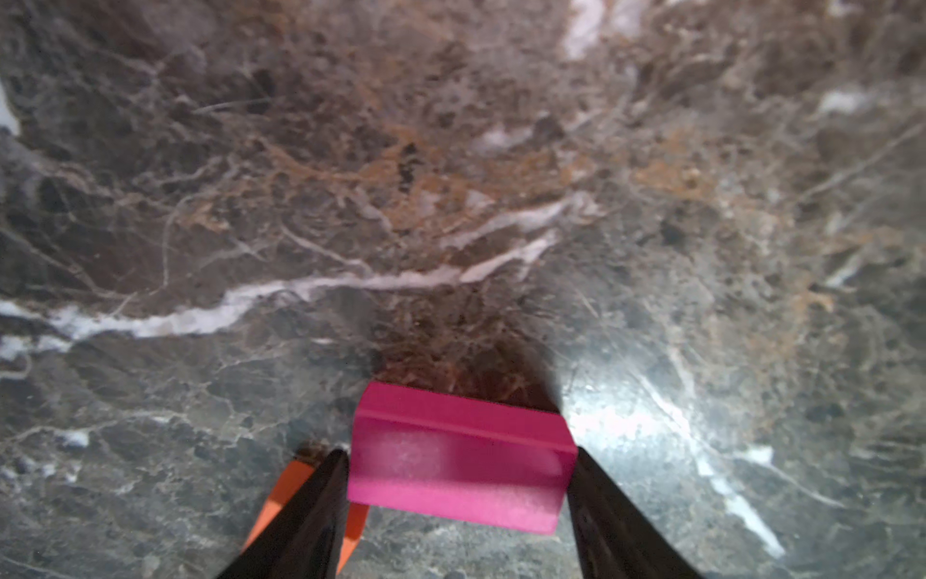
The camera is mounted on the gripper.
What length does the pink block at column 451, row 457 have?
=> 5.9 cm
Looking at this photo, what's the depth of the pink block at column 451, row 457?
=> 8.7 cm
